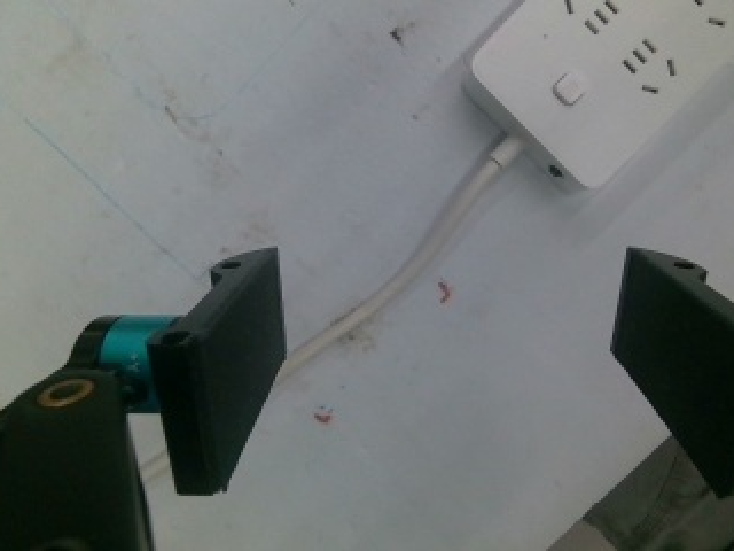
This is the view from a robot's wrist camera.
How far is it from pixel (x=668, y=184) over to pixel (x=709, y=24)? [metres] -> approx 0.076 metres
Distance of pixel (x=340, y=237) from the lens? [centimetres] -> Roughly 26.9 centimetres from the viewpoint.
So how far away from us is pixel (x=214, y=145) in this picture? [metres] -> Roughly 0.272 metres from the viewpoint.
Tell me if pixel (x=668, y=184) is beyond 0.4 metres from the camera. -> No.
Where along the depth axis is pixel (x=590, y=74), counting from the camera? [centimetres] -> Around 22.2 centimetres.
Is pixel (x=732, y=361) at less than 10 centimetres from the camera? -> Yes.
